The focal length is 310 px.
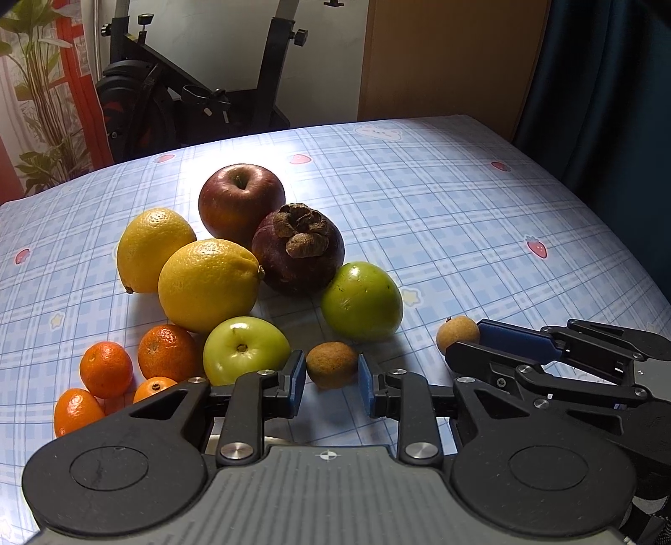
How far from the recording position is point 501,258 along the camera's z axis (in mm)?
250

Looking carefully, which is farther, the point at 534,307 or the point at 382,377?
the point at 534,307

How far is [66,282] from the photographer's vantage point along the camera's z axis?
21.3cm

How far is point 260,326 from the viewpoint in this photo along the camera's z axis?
15.5cm

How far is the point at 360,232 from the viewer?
0.261m

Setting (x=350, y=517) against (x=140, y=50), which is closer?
(x=350, y=517)

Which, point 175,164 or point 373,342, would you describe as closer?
point 373,342

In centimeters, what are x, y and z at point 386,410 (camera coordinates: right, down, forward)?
(2.0, 4.4, 10.2)

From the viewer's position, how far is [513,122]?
0.479 meters

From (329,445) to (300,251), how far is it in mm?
109

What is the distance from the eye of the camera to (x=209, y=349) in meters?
0.146

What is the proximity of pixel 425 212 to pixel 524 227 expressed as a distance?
115mm

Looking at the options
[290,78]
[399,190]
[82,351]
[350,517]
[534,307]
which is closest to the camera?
[350,517]

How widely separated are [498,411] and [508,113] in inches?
24.14

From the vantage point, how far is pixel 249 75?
3.267 feet

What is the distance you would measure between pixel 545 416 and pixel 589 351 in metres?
0.114

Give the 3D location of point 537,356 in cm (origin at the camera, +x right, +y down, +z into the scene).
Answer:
(12.0, 4.2, 14.9)

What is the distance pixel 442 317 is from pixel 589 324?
4.22 inches

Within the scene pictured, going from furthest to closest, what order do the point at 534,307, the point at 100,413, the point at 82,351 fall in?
1. the point at 534,307
2. the point at 82,351
3. the point at 100,413

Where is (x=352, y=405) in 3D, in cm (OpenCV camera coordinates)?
(1.3, 6.9, 17.1)

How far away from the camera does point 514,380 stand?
0.121 m

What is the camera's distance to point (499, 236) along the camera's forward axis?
0.269m

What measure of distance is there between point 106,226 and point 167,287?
0.180 meters
